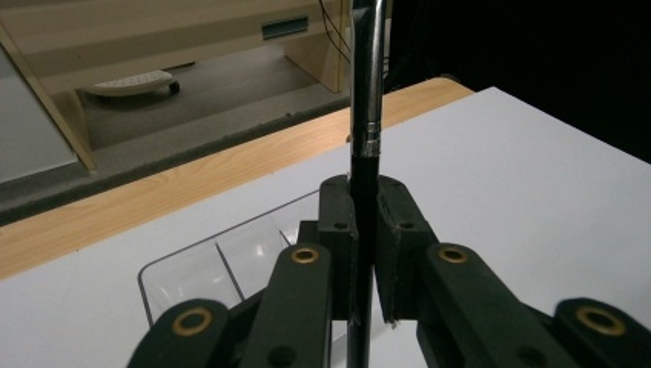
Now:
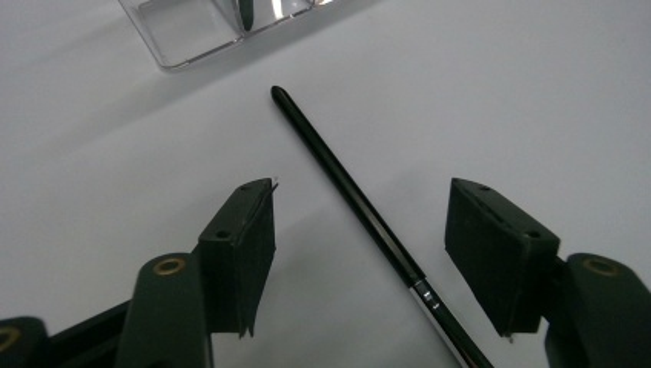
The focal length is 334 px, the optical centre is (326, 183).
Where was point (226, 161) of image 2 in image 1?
out of view
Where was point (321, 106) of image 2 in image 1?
out of view
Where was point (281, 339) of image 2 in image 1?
out of view
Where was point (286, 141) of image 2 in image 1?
out of view
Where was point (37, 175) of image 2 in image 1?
out of view
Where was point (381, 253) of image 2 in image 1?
out of view
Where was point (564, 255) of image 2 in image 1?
on the gripper
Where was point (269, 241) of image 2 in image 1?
on the gripper
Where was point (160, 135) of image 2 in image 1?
out of view
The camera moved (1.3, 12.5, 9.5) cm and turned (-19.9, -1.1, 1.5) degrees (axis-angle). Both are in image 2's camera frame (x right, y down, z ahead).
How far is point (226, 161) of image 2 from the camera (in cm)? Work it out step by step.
Same point in image 1: out of view, so can't triangulate
Estimated depth ≈ 13.9 cm
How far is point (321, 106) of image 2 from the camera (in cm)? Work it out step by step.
Same point in image 1: out of view, so can't triangulate
Estimated depth ≈ 15.1 cm
